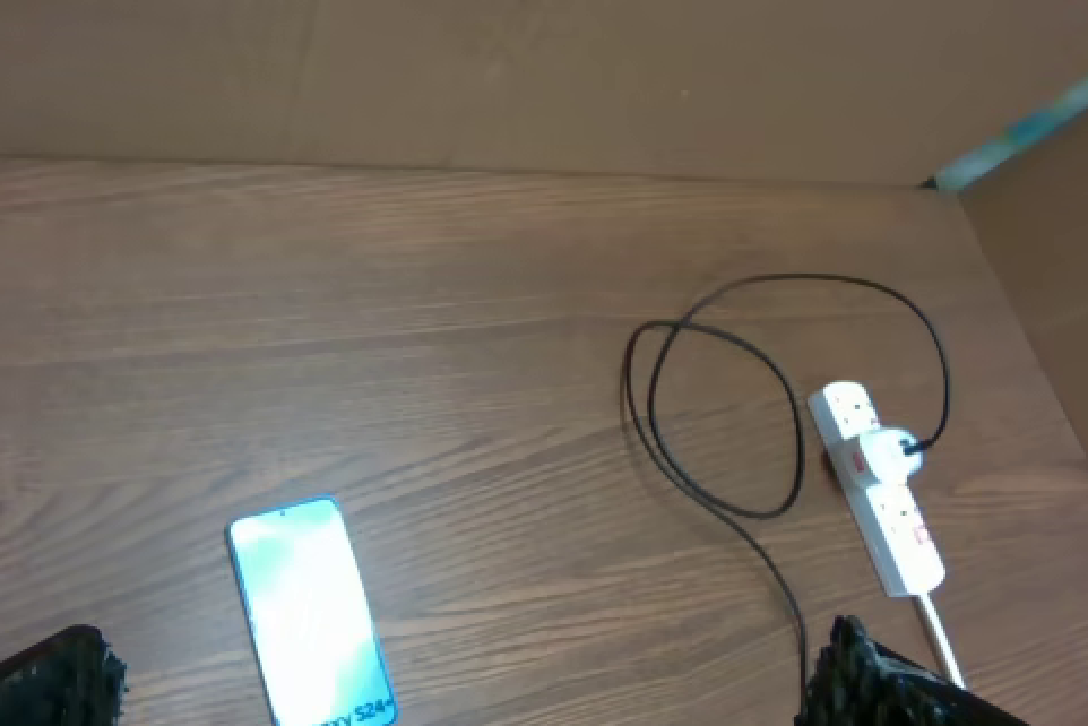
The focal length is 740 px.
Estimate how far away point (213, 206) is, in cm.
57.4
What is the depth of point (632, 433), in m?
0.640
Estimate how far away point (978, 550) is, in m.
0.747
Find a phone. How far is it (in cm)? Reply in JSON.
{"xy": [311, 625], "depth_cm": 48.0}
